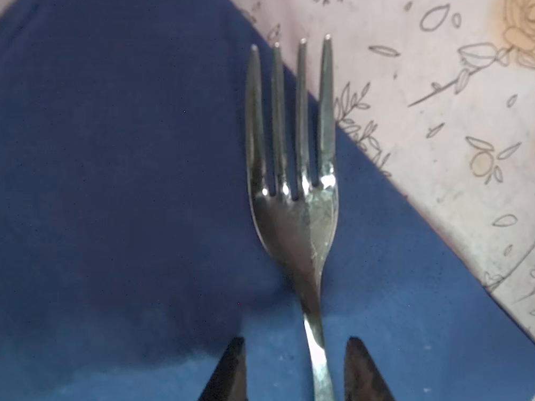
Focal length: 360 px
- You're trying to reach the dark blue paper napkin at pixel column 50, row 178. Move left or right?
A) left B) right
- A
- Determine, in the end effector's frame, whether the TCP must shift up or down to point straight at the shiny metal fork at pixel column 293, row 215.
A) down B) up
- B
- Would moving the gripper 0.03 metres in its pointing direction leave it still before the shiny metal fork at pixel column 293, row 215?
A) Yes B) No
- B
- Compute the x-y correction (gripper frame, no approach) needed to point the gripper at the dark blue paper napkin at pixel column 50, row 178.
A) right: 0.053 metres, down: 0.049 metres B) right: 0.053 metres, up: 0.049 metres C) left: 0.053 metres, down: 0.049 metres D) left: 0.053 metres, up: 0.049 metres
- D
